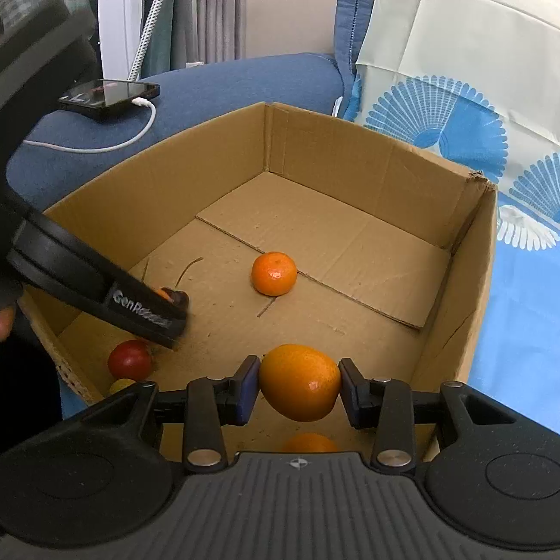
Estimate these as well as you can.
Operator: Suppose the smooth oval orange citrus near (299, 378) is to be moved into the red tomato near (129, 360)'s column of the photo. Is the needed shift toward the right?
(1) yes (2) no
Robot: (2) no
Operator: Which direction should a lid resting on the smooth oval orange citrus be shifted in the image to cover the red tomato near (129, 360) instead, left or right?
(1) right (2) left
Robot: (2) left
Operator: If the smooth oval orange citrus and the red tomato near (129, 360) were lined up directly in front of the lens without changing how far each is from it, which would be at least partly hidden, the red tomato near (129, 360) or the smooth oval orange citrus?
(1) the smooth oval orange citrus (2) the red tomato
Robot: (2) the red tomato
